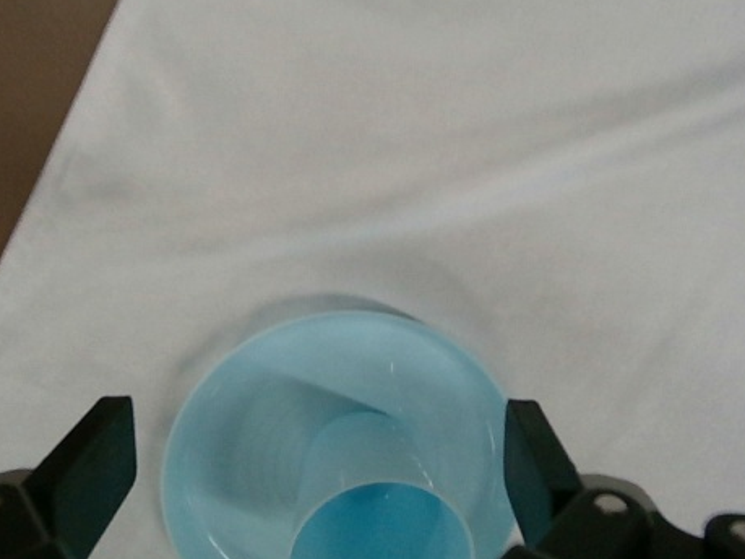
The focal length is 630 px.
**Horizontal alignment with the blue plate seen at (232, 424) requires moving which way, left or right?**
left

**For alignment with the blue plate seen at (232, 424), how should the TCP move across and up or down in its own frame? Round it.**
left: 2 inches and down: 3 inches

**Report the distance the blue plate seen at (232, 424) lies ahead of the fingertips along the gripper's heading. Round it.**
6 inches

